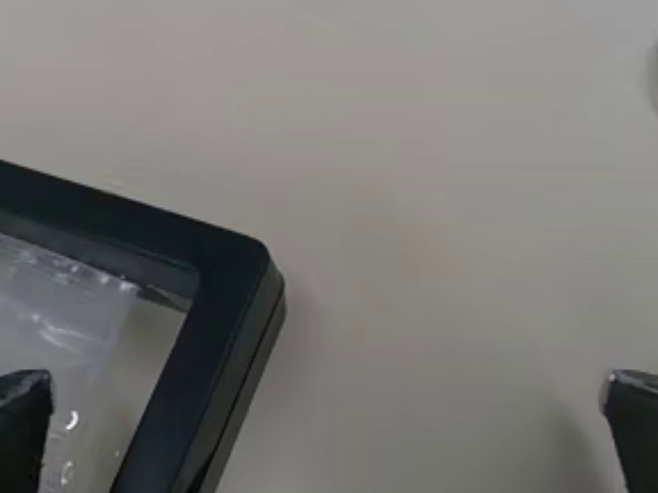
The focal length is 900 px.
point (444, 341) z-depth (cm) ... 11
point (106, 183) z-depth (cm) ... 13
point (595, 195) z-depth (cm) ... 12
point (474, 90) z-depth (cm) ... 13
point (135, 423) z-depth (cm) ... 11
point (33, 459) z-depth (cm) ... 9
